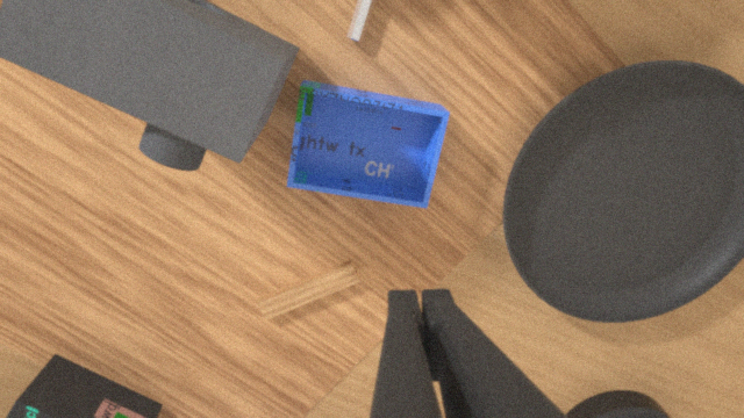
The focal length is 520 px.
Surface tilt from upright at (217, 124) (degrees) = 90
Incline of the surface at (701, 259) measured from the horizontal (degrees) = 33
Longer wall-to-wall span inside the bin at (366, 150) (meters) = 0.073
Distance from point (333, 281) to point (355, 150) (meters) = 0.085
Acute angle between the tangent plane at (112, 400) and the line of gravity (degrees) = 0
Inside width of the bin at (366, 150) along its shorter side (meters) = 0.049
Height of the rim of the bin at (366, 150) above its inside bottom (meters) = 0.023
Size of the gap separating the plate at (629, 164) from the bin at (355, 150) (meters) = 0.044
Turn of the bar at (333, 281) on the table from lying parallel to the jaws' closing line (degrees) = 21
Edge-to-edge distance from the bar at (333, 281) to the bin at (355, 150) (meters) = 0.050
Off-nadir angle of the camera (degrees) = 21
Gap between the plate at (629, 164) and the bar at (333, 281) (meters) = 0.093
